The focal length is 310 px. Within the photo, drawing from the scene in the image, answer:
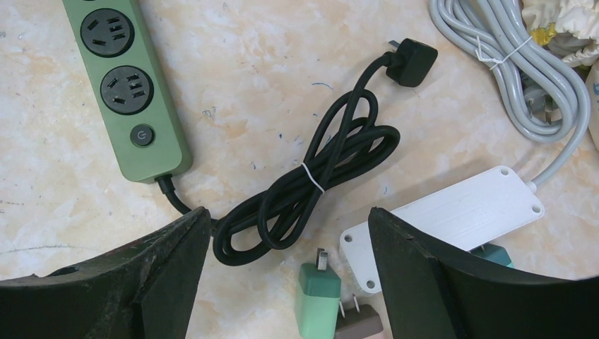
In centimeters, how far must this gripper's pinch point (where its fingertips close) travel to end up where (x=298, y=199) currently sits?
7.5

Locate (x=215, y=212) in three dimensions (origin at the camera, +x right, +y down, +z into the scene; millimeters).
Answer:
(-69, 34, 250)

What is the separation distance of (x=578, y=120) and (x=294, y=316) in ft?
0.945

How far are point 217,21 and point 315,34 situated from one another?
85mm

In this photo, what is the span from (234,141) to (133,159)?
7.7cm

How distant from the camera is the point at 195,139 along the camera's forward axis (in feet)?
0.826

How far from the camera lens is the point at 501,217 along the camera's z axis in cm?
23.2

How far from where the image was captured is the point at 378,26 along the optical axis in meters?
0.278

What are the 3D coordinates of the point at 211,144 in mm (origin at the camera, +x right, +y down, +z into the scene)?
(-73, -22, 253)

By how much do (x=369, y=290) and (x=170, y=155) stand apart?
17.2 cm

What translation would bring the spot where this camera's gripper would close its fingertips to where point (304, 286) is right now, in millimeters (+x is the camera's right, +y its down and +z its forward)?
(7, 62, 71)

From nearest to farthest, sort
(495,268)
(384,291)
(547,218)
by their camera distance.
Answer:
(495,268) < (384,291) < (547,218)

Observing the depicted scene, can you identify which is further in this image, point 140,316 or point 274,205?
point 274,205

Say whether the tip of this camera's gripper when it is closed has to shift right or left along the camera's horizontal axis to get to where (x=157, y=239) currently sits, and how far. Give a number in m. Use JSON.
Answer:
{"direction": "left", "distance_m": 0.042}

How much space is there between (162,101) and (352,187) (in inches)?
6.53

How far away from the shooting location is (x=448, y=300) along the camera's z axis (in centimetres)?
7.4

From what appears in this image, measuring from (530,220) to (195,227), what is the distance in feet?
0.801

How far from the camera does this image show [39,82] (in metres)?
0.239

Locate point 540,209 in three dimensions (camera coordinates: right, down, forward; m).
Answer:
(0.188, 0.030, 0.235)

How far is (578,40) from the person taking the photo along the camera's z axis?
0.249 meters

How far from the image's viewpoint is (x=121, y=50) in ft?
0.717

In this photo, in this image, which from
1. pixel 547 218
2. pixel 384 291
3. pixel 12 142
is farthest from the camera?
pixel 547 218

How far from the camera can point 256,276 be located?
0.251 metres

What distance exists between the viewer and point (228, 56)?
0.850ft

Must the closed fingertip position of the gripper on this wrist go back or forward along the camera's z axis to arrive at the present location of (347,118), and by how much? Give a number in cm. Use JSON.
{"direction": "forward", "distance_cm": 6.8}

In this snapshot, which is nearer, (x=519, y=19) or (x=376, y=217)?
(x=376, y=217)
